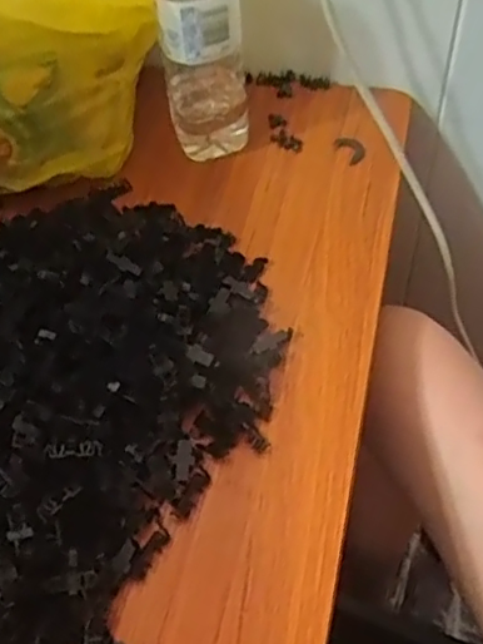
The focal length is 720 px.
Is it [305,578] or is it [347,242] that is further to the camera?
[347,242]

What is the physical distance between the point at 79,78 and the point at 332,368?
303 millimetres

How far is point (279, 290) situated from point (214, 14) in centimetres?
20.3

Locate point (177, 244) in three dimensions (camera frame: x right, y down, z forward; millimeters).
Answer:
(-51, -60, 566)

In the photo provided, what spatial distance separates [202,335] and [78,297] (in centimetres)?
8.7

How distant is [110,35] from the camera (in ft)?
1.836

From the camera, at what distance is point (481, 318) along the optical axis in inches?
36.86

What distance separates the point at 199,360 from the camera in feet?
1.583

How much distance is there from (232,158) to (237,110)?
4.3 cm

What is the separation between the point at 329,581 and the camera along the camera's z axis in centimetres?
42.2

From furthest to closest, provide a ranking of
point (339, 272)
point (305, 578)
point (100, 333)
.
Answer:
point (339, 272) → point (100, 333) → point (305, 578)

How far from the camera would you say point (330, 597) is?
418 millimetres

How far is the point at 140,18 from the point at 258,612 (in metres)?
0.440

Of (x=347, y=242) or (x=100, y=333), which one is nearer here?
(x=100, y=333)

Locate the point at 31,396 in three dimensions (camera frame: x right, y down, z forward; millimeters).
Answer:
(-129, 46, 440)

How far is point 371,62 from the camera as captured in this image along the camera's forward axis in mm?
703

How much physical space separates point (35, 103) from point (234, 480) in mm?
331

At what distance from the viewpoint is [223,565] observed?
0.433m

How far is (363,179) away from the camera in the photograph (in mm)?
632

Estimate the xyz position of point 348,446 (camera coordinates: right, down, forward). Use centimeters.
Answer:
(7.1, 8.2, 48.3)

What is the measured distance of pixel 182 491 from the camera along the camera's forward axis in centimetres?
45.4

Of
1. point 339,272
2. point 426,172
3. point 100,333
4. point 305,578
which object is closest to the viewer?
point 305,578
